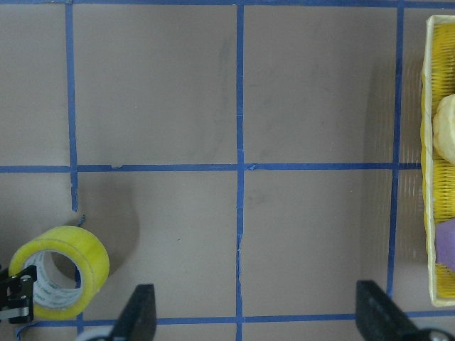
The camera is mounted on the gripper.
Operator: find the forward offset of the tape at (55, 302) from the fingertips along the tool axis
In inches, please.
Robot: 10.6
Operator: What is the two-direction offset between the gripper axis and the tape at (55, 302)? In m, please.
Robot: 0.250 left / 0.149 down
